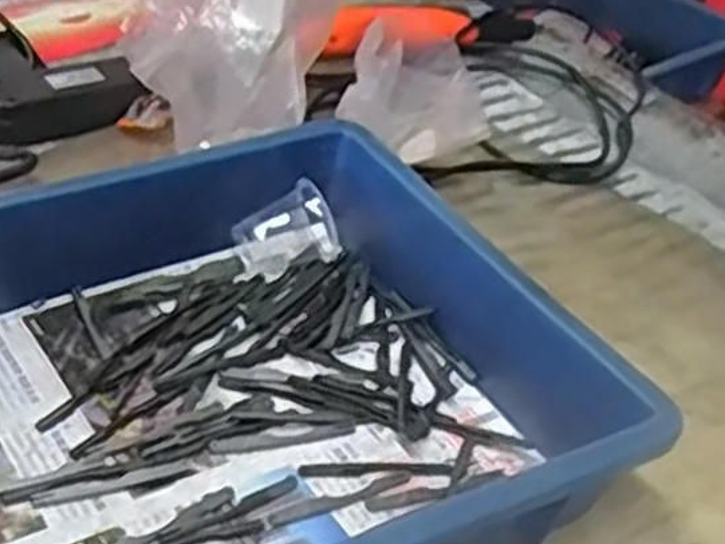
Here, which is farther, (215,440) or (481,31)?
(481,31)

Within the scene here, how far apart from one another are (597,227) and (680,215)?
6.5cm

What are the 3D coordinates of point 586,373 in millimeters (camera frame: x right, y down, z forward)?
(111, 52, 553)

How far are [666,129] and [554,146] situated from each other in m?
0.101

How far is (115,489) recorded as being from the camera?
0.499 meters

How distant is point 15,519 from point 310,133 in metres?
0.299

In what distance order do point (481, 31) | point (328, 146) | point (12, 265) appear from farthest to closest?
point (481, 31) → point (328, 146) → point (12, 265)

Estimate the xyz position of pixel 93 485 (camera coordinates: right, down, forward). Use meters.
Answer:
(-0.130, 0.103, 0.498)

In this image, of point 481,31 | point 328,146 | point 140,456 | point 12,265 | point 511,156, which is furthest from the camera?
point 481,31

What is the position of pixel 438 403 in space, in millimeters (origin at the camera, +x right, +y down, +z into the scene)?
(41, 73, 588)

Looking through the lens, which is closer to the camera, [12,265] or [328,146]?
[12,265]

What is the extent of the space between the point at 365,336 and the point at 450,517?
0.194 m

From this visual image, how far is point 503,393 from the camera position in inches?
23.57

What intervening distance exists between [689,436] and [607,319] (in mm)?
101

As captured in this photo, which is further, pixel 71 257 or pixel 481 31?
pixel 481 31

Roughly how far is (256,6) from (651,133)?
343 millimetres

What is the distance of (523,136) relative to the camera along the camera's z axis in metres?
0.843

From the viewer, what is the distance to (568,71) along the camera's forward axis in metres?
0.916

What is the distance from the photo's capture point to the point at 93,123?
750mm

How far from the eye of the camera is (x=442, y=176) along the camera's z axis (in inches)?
30.26

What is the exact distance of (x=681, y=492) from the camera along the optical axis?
58.7 centimetres

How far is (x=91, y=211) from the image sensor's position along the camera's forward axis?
23.02 inches

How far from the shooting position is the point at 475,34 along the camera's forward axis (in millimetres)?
916
